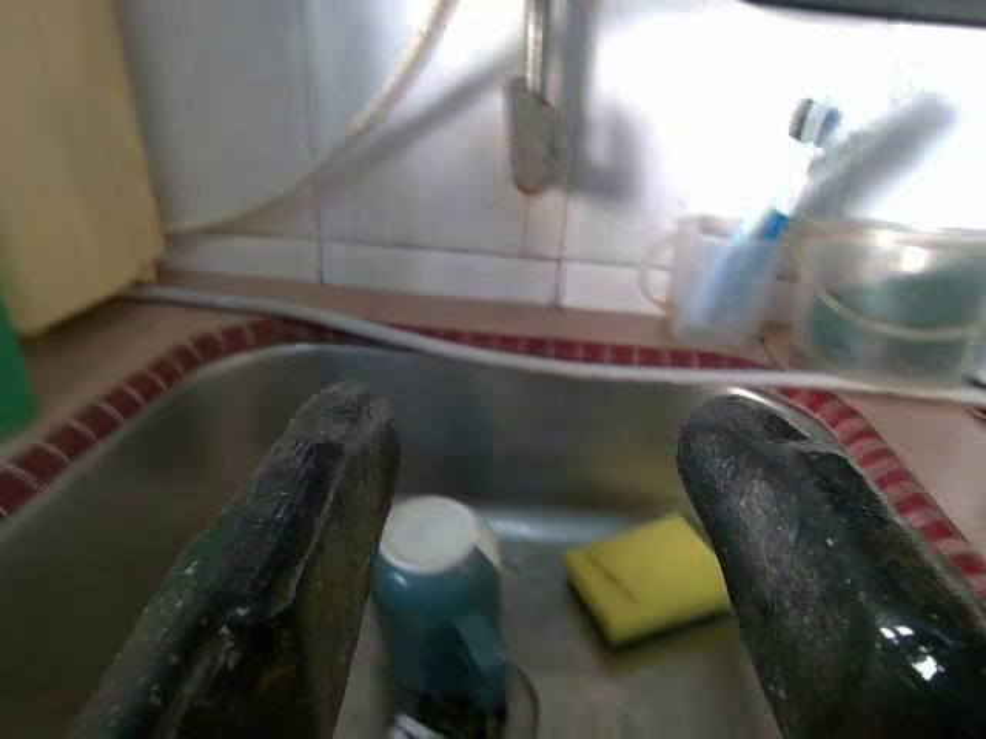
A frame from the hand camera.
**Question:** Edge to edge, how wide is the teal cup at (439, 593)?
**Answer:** I'd say 6.7 centimetres.

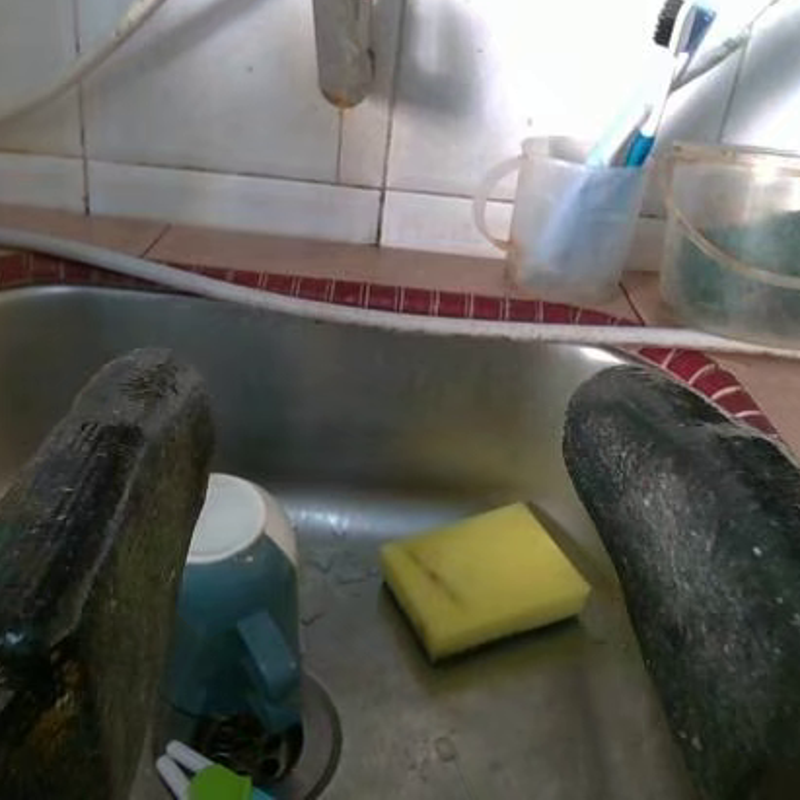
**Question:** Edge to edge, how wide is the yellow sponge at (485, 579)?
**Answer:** I'd say 9.7 centimetres.

